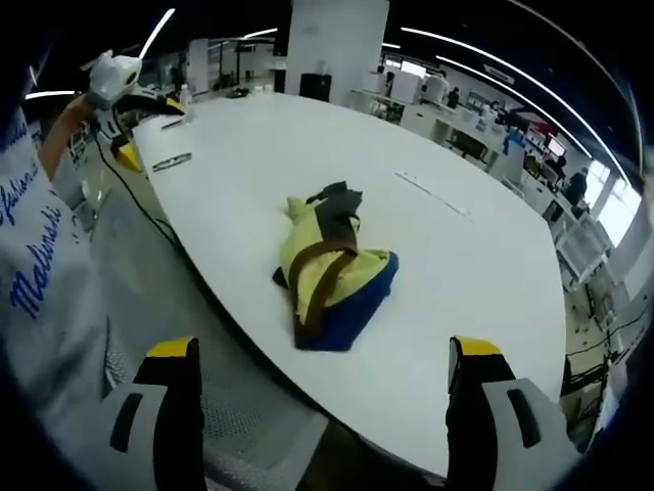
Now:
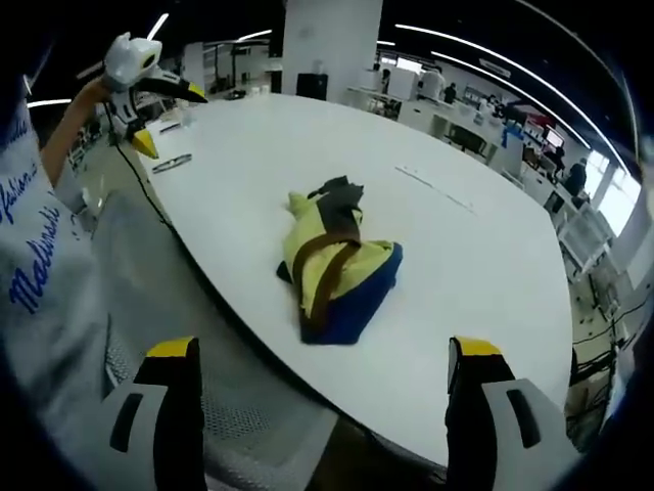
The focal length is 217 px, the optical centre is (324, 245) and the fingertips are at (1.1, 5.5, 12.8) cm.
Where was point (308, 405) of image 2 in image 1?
[299, 409]
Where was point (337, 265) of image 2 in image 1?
[333, 273]
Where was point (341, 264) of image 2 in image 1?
[337, 272]
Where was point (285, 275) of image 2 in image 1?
[281, 281]
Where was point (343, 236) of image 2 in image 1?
[340, 244]
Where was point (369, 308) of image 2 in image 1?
[363, 316]
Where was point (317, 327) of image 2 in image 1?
[311, 334]
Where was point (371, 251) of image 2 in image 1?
[367, 260]
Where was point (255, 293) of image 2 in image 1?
[251, 297]
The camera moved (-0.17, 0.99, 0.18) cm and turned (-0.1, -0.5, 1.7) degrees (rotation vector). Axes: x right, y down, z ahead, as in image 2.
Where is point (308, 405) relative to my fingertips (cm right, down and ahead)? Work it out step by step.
Same point in image 1: (299, 409)
Lens distortion: too large to triangulate
Depth ≈ 19.9 cm
Right of the camera ≈ -1.9 cm
Down from the camera ≈ 18.4 cm
Offset = (right, down, depth) - fingertips = (-1.9, 18.4, 19.9) - (1.1, 5.5, 12.8) = (-3.0, 12.9, 7.1) cm
Would closing now pinch that exact spot? no
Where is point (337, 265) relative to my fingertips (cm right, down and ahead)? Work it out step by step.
Same point in image 1: (333, 273)
Lens distortion: small
Without the rotation = (333, 273) rotated by (0.1, 0.5, -1.7) degrees = (336, 272)
Parallax in y = 272 - 265 = 7 px, too small to triangulate
Depth ≈ 27.8 cm
Right of the camera = (x - centre x) * depth / focal length = (337 - 324) * 27.8 / 217 = 1.7 cm
Down from the camera = (y - centre y) * depth / focal length = (265 - 245) * 27.8 / 217 = 2.6 cm
Offset = (right, down, depth) - fingertips = (1.7, 2.6, 27.8) - (1.1, 5.5, 12.8) = (0.6, -2.9, 15.0) cm
Would closing now pinch that exact spot? no
